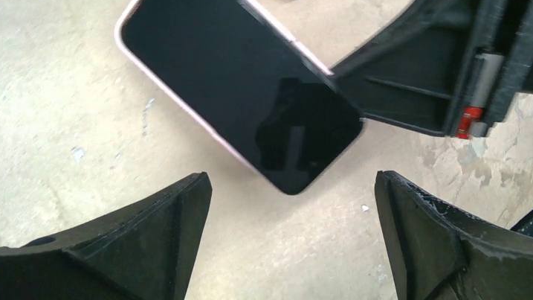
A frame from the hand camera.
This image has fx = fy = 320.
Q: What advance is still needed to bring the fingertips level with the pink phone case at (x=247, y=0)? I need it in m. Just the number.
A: 0.092
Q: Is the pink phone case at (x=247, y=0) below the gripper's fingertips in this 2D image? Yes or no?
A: No.
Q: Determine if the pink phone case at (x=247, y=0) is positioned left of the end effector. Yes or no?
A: Yes.
